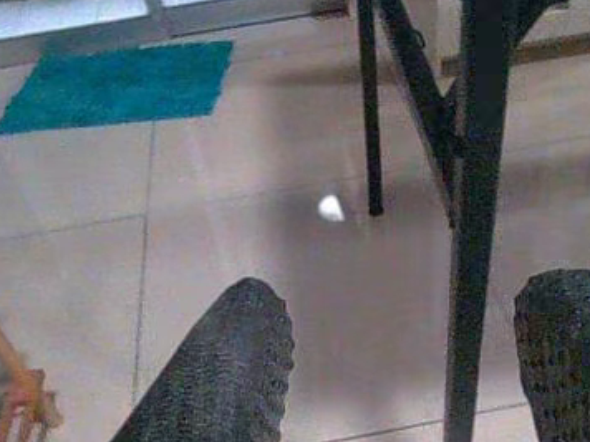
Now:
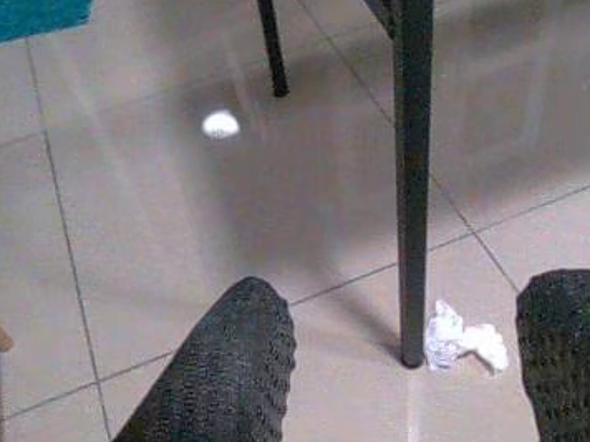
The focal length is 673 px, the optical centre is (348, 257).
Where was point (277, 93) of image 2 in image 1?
[373, 212]
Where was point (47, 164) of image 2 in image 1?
[141, 246]
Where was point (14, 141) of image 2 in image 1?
[118, 218]
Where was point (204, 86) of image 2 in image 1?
[302, 193]
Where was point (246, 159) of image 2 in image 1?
[328, 274]
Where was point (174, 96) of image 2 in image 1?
[273, 199]
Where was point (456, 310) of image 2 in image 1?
out of view
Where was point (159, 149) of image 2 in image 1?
[247, 250]
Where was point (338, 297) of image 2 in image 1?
out of view
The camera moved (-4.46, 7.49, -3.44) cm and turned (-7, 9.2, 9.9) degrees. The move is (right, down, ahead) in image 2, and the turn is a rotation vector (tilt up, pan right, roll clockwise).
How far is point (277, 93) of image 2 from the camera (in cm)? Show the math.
Same point in image 1: (373, 212)
Lens distortion: small
Corrected for the turn = (373, 212) rotated by (7, -9.2, -9.9) degrees = (249, 134)
Shift in y = 134 - 93 = 41 px
Pixels from centre = 134 - 257 = -123 px
Depth = (focal length × move down - pixels from centre × move ahead) / shift = (673 × 7.49 - (-123) × (-3.44)) / 41 = (5040.77 - 423.12) / 41 = 4617.65 / 41 = 112.6 cm
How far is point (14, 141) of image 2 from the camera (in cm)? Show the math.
Same point in image 1: (118, 218)
Lens distortion: small
Corrected for the turn = (118, 218) rotated by (7, -9.2, -9.9) degrees = (-25, 183)
Shift in y = 183 - 141 = 42 px
Pixels from centre = 183 - 257 = -74 px
Depth = (focal length × move down - pixels from centre × move ahead) / shift = (673 × 7.49 - (-74) × (-3.44)) / 42 = (5040.77 - 254.56) / 42 = 4786.21 / 42 = 114.0 cm
